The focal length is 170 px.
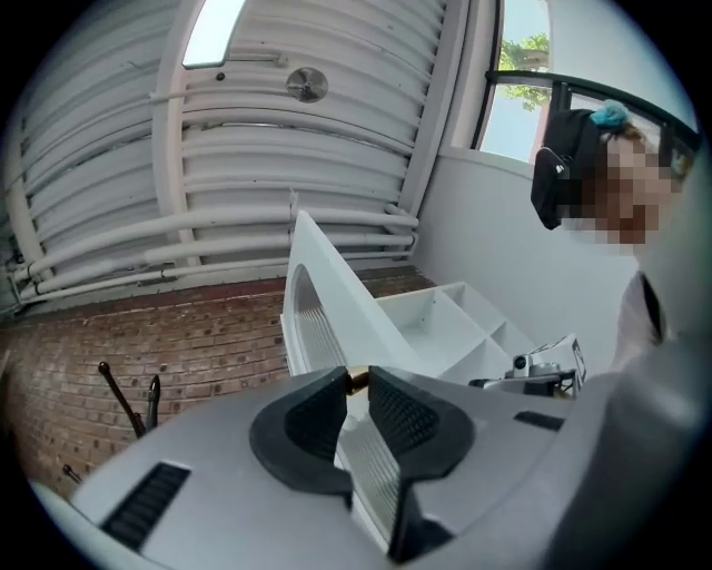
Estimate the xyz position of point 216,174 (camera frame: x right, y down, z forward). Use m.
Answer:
(-0.935, -0.741, 0.806)

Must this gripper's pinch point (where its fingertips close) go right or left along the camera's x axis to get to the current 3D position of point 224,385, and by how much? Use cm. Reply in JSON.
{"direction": "left", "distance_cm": 52.3}

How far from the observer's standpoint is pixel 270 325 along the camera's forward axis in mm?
786

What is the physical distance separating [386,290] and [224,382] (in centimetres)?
108.9

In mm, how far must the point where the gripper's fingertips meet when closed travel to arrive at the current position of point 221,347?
830

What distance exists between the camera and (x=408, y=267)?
64.32 inches

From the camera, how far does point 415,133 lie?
3.898 ft

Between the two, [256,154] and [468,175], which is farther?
[468,175]

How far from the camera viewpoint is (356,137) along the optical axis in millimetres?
1064

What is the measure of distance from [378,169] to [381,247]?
702 mm

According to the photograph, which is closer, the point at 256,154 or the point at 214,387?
the point at 214,387

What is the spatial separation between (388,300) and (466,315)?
0.367 meters

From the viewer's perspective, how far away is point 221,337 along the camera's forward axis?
653 millimetres

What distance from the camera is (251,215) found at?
761 millimetres

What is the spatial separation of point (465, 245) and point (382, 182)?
0.916m

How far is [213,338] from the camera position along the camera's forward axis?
634mm

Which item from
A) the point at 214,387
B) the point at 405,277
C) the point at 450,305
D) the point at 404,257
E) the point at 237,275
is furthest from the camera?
the point at 404,257

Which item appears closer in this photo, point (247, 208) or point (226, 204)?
point (247, 208)

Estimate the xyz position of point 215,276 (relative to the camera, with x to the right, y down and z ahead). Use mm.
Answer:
(-900, -53, 888)

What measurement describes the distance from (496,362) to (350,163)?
1561 mm

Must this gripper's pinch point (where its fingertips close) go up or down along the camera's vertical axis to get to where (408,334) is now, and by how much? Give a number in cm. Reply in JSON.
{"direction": "down", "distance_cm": 20.2}

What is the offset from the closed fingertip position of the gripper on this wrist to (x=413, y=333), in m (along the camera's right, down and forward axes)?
(0.288, 0.201, 0.726)

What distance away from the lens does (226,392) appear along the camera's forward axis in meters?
0.480

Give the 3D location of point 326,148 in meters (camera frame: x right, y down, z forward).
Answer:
(-0.221, -1.008, 1.033)

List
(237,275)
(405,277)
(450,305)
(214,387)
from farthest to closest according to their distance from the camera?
(405,277) > (237,275) > (450,305) > (214,387)

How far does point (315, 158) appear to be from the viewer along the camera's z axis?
104.7cm

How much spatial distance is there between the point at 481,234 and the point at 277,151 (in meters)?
1.544
